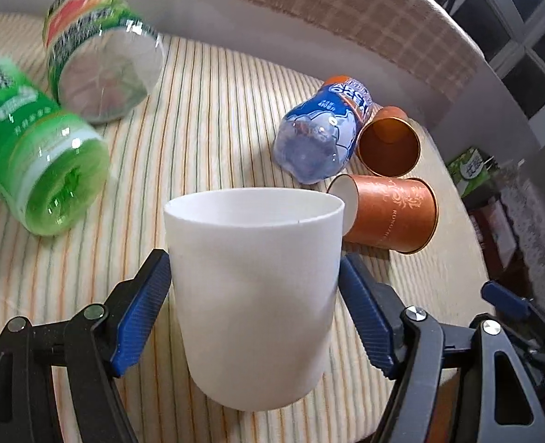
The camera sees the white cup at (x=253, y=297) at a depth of 8.7 centimeters.
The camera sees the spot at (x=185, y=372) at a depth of 14.2 centimeters.
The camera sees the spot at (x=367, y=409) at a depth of 18.4 centimeters.
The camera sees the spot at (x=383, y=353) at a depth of 7.3 centimeters.
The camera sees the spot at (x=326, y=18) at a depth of 29.8 centimeters.
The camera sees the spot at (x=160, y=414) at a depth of 12.3 centimeters.
